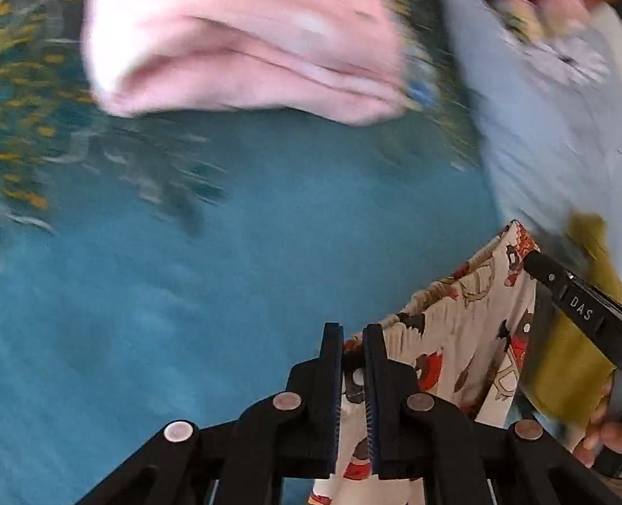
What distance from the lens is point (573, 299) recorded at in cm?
19.3

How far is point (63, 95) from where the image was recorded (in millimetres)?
157

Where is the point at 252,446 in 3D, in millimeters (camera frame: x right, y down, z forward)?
(-13, 40, 63)

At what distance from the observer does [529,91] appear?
1.455 feet

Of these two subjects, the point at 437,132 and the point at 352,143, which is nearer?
the point at 352,143

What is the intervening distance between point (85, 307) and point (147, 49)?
135 mm

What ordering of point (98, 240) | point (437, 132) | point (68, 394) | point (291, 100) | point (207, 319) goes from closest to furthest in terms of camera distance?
1. point (68, 394)
2. point (98, 240)
3. point (207, 319)
4. point (291, 100)
5. point (437, 132)

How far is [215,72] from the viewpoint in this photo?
0.632 feet

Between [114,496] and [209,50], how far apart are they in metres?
0.221

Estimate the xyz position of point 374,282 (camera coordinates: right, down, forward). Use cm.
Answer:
(5.6, 2.7, 30.4)

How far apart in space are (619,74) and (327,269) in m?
1.087

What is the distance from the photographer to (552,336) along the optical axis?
1.361 feet

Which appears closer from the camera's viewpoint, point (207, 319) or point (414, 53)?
point (207, 319)

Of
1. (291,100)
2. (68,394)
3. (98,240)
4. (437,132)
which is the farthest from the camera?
(437,132)

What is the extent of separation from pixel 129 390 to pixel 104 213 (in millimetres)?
97

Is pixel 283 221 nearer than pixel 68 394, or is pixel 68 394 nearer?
pixel 68 394

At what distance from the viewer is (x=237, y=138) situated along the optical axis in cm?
23.9

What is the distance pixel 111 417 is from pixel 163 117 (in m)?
0.183

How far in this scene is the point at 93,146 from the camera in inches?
6.70

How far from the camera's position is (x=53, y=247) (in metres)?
0.149

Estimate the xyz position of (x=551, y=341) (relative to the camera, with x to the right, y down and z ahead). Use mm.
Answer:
(345, 135, 411)

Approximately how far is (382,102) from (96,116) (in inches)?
10.31

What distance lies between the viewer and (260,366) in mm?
219
